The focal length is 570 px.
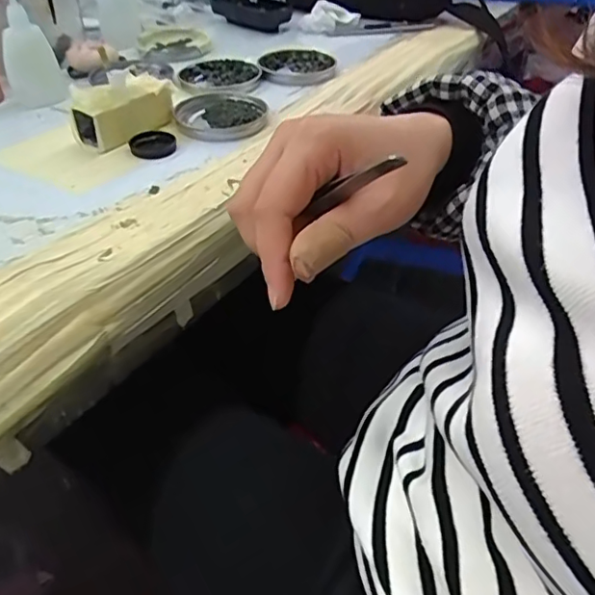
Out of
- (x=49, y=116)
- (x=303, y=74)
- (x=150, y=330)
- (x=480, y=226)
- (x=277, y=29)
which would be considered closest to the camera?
(x=480, y=226)

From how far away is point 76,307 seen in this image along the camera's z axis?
310 mm

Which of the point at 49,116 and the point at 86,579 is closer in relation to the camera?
the point at 49,116

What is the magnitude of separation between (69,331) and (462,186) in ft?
0.747

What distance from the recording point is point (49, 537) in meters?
0.589

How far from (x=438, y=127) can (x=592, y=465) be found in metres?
0.204

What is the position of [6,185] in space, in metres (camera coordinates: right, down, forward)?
(-0.218, -0.084, 0.429)

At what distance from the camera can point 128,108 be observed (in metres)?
0.452

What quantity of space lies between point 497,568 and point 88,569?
51.4cm

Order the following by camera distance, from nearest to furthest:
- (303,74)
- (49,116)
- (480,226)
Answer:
(480,226) → (49,116) → (303,74)

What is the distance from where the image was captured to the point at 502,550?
0.814 ft

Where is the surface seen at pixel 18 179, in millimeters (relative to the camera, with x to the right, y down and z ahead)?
(-208, -88, 429)

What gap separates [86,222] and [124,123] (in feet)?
0.395

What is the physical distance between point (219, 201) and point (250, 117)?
5.27 inches

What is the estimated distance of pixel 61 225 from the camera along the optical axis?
373 mm

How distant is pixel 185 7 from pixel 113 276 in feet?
1.629

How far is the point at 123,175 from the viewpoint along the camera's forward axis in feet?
1.377

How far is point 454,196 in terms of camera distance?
1.053 ft

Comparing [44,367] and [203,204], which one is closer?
[44,367]

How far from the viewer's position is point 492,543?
0.252 m

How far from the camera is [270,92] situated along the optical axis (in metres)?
0.546

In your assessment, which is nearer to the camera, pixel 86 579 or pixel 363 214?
pixel 363 214

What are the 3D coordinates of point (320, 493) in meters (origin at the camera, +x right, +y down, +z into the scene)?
(0.016, 0.142, 0.415)
